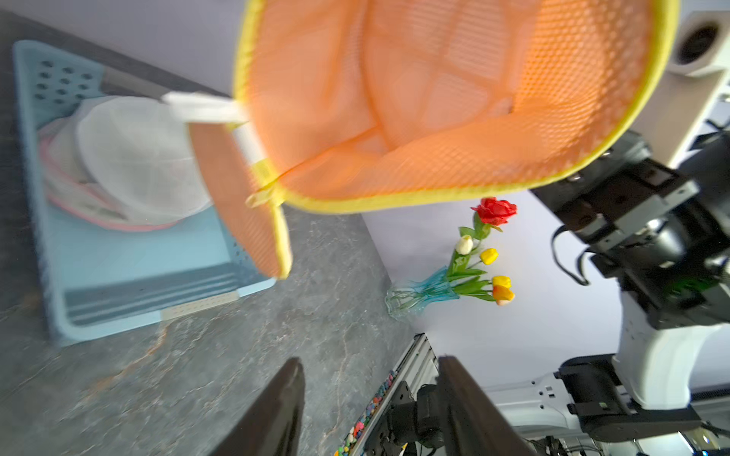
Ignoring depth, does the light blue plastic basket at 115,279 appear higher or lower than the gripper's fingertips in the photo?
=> Higher.
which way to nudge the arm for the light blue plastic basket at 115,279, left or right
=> Left.
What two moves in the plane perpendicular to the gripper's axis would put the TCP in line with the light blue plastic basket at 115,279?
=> Left by 291 mm, then down by 98 mm.
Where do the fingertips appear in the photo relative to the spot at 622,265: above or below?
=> Below.
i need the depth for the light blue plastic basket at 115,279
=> 295 mm.
